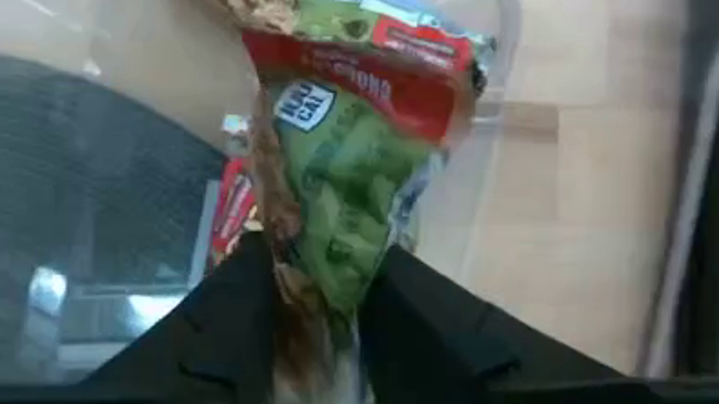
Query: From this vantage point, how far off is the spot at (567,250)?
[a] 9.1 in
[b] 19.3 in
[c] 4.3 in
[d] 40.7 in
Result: a
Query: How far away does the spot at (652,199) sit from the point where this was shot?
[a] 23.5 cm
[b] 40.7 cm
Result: a
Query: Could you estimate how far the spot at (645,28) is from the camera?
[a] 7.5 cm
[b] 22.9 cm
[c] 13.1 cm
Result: b
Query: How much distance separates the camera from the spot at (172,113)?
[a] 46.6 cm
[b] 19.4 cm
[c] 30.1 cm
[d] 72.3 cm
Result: b
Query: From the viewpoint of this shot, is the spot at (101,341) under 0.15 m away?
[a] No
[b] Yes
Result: a
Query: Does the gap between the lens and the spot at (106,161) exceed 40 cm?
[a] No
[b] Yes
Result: a
